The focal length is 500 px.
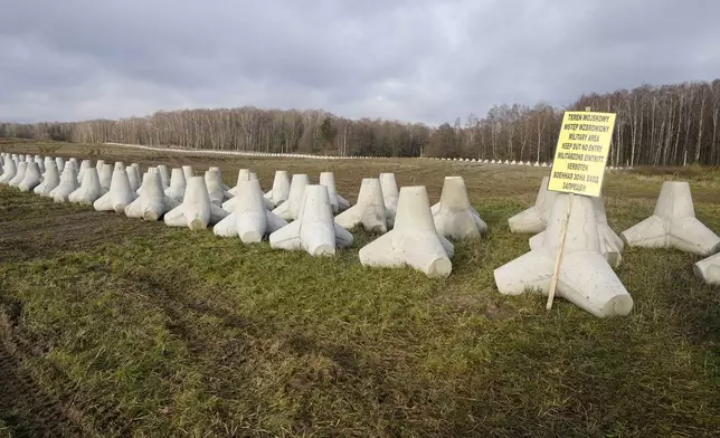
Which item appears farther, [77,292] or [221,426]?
[77,292]

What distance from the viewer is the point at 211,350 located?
4.42 m

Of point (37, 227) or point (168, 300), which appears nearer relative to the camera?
point (168, 300)

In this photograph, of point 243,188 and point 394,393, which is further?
point 243,188

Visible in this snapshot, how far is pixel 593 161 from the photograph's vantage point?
17.3 ft

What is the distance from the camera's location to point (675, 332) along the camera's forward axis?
188 inches

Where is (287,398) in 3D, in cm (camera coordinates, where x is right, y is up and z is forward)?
(-51, -128, 358)

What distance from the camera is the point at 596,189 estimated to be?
5289mm

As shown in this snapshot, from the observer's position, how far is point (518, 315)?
17.2 ft

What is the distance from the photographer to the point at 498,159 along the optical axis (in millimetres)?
61250

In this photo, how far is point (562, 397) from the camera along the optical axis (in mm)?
3646

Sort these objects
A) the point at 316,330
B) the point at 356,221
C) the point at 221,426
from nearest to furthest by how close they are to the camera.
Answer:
the point at 221,426 → the point at 316,330 → the point at 356,221

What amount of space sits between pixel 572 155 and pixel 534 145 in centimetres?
5744

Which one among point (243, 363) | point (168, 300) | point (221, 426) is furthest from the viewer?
point (168, 300)

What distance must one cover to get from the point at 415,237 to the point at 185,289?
312 cm

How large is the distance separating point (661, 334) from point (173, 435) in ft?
14.1

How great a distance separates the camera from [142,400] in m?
3.56

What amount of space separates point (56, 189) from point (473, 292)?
1379 centimetres

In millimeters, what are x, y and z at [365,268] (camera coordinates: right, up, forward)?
(70, -688, 6949)

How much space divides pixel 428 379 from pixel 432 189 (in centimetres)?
1759

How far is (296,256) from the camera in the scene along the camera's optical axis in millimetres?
7723

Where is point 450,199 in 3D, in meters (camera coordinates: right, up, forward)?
(1.69, 0.37, 9.44)

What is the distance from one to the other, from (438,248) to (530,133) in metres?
57.2
